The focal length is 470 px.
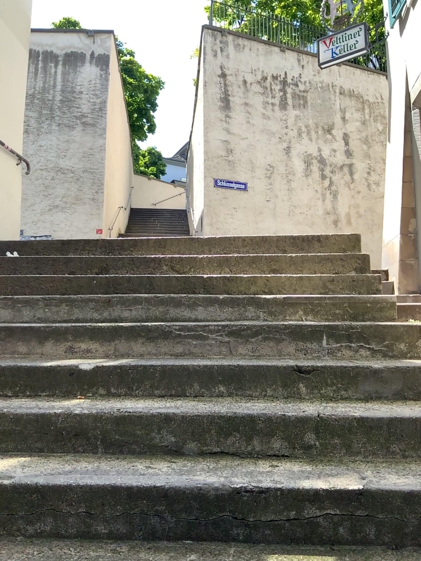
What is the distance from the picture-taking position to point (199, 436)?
1.74 metres

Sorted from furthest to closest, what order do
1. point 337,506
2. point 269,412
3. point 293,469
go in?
point 269,412 → point 293,469 → point 337,506

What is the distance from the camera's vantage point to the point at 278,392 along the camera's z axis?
197cm

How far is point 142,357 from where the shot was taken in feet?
7.21

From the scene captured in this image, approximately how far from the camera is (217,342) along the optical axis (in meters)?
2.32

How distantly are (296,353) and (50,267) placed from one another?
2023 mm

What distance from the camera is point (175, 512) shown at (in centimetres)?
141

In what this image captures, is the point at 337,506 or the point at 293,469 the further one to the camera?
the point at 293,469

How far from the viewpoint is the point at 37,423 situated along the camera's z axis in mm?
1794

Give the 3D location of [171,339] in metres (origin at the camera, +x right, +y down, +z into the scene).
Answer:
(-0.20, 0.31, 2.37)

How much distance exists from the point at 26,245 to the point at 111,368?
6.51 ft

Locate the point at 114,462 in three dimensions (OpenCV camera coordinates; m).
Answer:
(-0.33, 0.63, 1.61)

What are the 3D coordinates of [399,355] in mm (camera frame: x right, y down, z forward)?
(871, 353, 2176)

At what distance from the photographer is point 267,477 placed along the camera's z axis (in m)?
1.46

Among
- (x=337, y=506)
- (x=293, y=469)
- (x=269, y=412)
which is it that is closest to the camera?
(x=337, y=506)

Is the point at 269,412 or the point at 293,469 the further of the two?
the point at 269,412

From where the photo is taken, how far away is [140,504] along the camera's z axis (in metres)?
1.42

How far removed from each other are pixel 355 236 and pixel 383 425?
6.20 feet

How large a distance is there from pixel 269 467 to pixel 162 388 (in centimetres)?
63

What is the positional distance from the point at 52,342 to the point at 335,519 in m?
1.59

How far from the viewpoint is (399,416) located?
5.71 feet

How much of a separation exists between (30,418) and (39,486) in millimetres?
412
